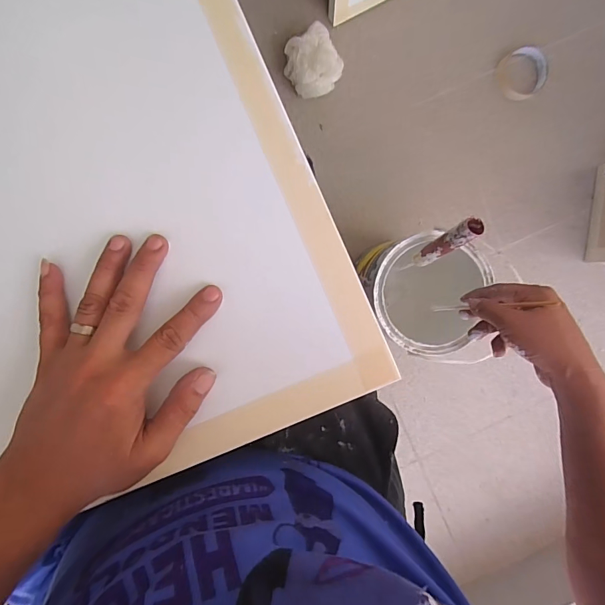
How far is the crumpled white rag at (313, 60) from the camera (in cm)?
65.5
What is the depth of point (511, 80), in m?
0.695
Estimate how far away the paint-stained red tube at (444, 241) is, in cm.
50.6
